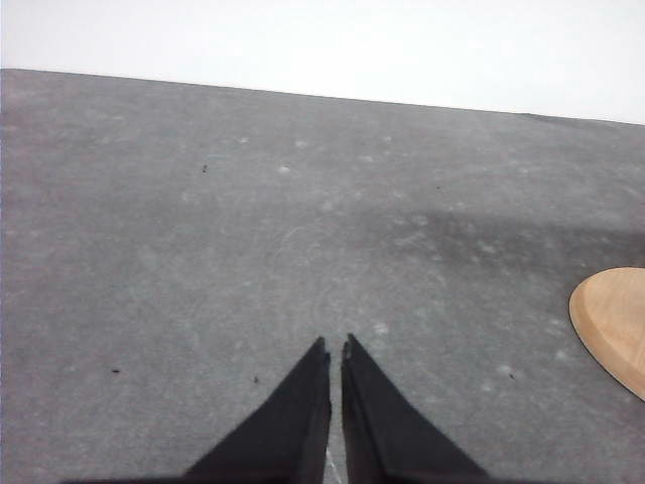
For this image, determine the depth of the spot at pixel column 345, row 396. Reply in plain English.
Estimated at 10.3cm.
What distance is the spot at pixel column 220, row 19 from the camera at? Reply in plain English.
It's 64.3cm away.
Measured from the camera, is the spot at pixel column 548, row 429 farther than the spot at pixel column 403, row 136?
no
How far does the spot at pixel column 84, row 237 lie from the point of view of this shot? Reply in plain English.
The depth is 34.2cm.
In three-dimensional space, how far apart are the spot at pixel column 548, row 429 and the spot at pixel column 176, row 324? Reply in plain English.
Approximately 21.8cm.
